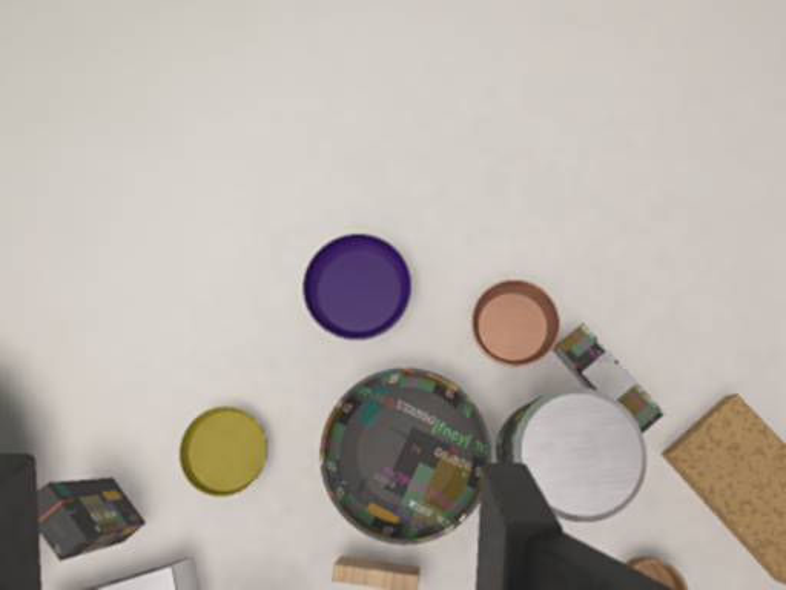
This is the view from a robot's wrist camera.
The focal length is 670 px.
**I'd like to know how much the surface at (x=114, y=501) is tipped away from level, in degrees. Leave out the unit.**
90

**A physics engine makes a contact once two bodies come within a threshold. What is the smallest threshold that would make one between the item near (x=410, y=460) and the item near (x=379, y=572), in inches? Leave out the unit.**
0.7

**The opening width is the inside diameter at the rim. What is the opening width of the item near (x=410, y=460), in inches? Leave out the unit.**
4.3

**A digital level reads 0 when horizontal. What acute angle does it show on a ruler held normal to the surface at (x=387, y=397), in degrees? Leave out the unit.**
52

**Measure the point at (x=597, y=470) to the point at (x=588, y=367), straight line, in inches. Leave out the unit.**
4.4

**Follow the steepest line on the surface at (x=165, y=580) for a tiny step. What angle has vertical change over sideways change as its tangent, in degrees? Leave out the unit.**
2

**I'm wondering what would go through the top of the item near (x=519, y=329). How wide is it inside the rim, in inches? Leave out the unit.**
2.4

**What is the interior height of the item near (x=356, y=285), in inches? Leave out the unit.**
0.6

